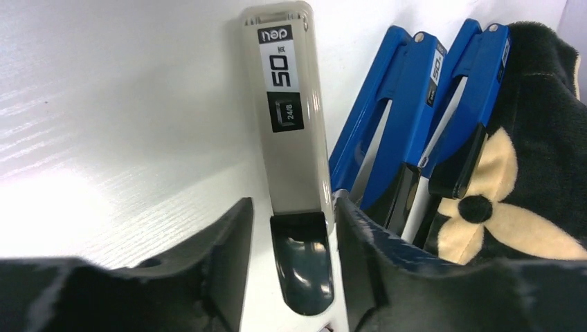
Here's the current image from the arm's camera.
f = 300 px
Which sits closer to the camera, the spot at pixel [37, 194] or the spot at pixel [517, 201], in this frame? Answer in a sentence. It looks like the spot at pixel [37, 194] is nearer.
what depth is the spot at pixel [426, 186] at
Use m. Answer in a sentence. It's 0.330 metres away.
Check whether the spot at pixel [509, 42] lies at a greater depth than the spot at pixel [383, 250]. Yes
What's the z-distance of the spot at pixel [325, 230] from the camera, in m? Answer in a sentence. The camera is 0.149 metres from the spot at pixel [325, 230].
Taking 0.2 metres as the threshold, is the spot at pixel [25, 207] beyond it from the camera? No
